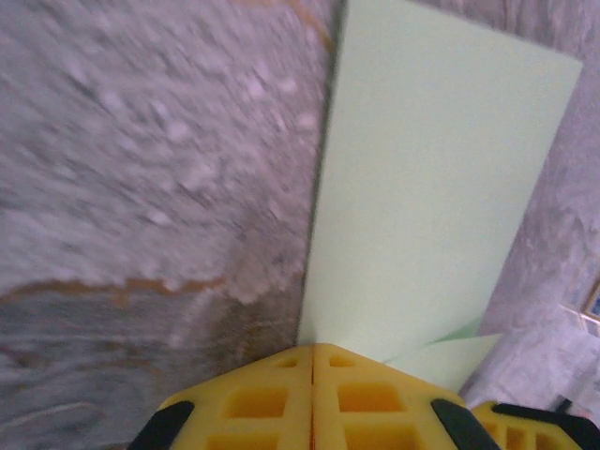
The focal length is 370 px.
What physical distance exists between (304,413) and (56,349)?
0.128 feet

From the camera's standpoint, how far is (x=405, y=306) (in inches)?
4.52

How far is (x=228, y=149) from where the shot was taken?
0.060m

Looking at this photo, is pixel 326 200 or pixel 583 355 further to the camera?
pixel 583 355

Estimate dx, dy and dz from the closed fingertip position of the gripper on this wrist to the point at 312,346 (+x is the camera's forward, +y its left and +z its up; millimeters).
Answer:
(-7, -1, 7)

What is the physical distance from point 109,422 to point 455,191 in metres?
0.101

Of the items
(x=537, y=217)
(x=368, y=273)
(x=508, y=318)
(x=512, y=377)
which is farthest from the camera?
(x=512, y=377)

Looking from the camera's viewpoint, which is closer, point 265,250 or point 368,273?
point 265,250

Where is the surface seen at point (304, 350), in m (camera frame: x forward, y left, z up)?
(0.084, 0.000, -0.028)

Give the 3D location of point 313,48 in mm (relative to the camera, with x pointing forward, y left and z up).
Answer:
(64, -2, 31)

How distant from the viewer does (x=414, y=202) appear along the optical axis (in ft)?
0.318

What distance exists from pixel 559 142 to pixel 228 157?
15.9 cm

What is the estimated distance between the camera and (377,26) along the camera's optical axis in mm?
70

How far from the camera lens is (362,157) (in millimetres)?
79

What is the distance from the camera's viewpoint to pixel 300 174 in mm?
72

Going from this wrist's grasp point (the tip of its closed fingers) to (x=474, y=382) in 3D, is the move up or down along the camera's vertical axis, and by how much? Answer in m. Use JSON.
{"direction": "down", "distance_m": 0.050}

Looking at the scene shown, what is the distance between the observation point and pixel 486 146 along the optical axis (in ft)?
0.365

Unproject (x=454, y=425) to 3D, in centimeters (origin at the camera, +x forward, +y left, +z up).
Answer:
(5.6, -2.3, -3.0)

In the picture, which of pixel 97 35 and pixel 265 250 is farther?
pixel 265 250

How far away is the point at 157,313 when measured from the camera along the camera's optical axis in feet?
0.204

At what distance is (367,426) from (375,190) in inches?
1.92

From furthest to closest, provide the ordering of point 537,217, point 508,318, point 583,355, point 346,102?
point 583,355 → point 508,318 → point 537,217 → point 346,102

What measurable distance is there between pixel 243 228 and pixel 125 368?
0.102 feet

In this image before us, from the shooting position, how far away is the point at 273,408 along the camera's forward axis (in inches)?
2.80

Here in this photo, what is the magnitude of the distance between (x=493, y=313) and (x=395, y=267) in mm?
105

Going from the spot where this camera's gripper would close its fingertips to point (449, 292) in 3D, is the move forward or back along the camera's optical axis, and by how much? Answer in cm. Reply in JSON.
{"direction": "forward", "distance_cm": 4.0}

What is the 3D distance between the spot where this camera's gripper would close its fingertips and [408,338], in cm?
4.6
